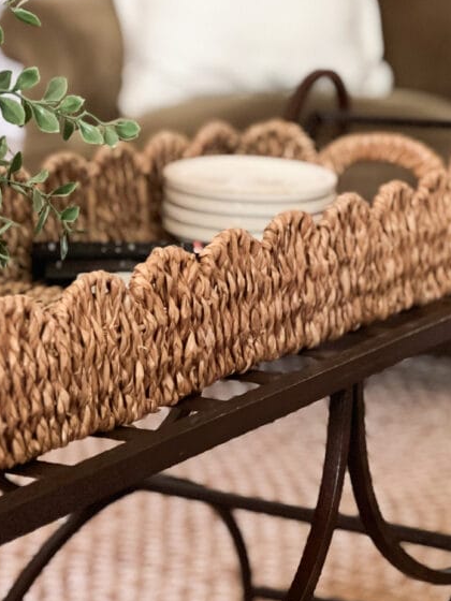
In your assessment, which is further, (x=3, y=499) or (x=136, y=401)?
(x=136, y=401)

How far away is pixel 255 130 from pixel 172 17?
1.00 meters

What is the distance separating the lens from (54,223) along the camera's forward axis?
4.34ft

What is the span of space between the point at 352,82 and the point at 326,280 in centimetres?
164

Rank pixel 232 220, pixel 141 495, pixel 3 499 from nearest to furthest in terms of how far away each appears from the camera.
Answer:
pixel 3 499, pixel 232 220, pixel 141 495

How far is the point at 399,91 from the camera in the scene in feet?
9.00

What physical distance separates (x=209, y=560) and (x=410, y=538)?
1.55ft

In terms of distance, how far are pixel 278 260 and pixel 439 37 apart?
1.86m

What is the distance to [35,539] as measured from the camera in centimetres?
190

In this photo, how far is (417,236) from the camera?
47.2 inches

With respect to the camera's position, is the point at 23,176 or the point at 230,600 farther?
the point at 230,600

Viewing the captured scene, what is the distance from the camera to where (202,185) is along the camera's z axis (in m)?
1.34

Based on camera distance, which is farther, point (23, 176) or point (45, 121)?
point (23, 176)

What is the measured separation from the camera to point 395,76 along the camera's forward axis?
281 centimetres

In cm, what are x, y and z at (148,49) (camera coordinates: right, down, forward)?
(-15, -49, 262)

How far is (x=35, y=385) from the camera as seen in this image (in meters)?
0.82

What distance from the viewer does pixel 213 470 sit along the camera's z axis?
218 cm

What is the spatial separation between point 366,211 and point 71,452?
48.2 inches

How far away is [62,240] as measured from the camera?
3.32 ft

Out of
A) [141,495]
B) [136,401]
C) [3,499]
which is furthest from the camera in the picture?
[141,495]

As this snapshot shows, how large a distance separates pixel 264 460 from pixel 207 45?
85 cm

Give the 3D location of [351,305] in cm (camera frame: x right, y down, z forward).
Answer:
(10, 0, 111)

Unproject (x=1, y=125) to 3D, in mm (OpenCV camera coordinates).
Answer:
(-741, -581, 4434)
